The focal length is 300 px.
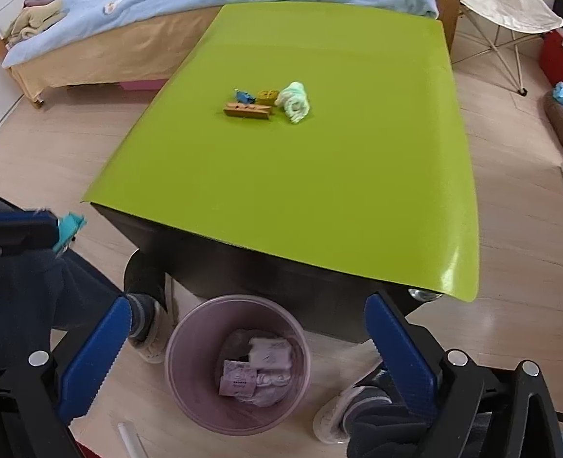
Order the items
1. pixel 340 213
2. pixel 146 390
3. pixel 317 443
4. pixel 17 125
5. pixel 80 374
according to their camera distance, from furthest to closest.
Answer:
1. pixel 17 125
2. pixel 146 390
3. pixel 317 443
4. pixel 340 213
5. pixel 80 374

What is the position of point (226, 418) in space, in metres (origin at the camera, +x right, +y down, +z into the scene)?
(-0.077, 0.298, 0.396)

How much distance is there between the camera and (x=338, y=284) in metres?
0.284

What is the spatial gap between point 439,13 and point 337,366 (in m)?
0.778

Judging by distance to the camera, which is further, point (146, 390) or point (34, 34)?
point (34, 34)

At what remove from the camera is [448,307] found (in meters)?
0.583

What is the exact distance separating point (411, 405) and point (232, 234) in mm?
225

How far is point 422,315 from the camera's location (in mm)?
583

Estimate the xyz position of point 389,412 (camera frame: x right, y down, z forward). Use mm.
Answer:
(133, 214, 288)

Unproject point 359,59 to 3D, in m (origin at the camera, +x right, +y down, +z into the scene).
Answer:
(0.127, -0.258, 0.399)

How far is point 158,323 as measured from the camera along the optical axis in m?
0.553

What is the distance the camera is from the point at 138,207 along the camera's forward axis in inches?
11.90

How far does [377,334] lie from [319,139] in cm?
26.1

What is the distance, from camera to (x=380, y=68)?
38.5 centimetres

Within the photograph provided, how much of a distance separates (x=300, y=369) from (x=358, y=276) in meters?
0.260

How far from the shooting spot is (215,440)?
493 millimetres

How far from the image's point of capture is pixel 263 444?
19.17 inches

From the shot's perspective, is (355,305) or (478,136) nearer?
(355,305)

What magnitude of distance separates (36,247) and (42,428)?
0.408 ft

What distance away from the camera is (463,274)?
0.242 meters

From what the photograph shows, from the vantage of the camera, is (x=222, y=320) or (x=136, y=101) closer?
(x=222, y=320)

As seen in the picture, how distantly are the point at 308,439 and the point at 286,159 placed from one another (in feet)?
1.720

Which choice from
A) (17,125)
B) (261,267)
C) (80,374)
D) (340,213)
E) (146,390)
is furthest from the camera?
(17,125)
